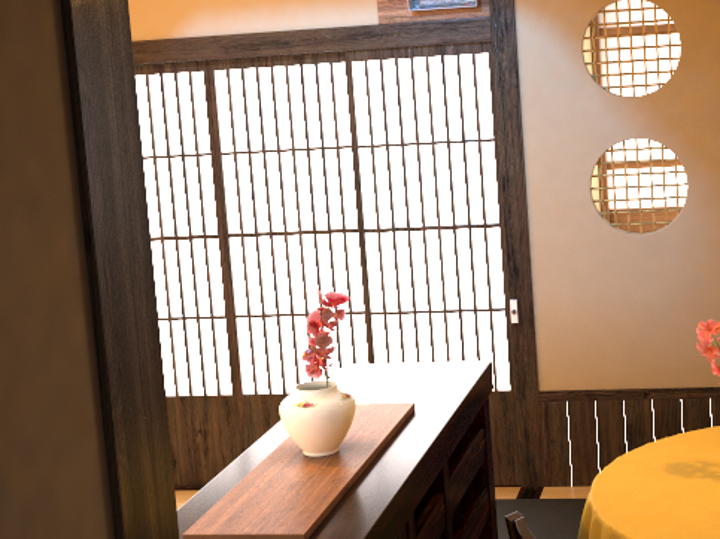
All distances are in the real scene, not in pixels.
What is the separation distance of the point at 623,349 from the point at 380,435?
8.32 feet

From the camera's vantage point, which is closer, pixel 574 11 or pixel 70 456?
pixel 70 456

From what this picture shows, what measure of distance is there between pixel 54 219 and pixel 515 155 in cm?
404

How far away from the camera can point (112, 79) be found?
1.98m

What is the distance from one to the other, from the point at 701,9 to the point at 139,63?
2529 millimetres

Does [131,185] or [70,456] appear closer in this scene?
[70,456]

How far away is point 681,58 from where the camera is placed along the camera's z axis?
546cm

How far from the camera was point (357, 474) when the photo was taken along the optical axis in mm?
3182

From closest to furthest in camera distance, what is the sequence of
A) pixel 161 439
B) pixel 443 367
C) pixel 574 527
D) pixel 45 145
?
1. pixel 45 145
2. pixel 161 439
3. pixel 443 367
4. pixel 574 527

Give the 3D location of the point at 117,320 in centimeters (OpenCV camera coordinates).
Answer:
(-35, 7, 198)

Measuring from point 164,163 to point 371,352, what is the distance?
2.91 metres

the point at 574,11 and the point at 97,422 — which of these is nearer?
the point at 97,422

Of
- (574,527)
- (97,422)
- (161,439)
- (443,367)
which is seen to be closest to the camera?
(97,422)

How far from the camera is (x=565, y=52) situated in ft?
18.3

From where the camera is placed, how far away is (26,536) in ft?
5.76

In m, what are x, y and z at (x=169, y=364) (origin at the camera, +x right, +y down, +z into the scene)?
(-1.20, 0.59, 8.63)

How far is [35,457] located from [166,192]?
679 cm

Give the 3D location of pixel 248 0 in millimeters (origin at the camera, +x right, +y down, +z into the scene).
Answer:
(-495, -1199, 5926)

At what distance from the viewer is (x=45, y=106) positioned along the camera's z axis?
1.82 m

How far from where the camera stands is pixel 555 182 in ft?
18.7

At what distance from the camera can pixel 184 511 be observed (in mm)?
3084

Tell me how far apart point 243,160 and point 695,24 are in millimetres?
3546

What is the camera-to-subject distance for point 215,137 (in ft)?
20.1
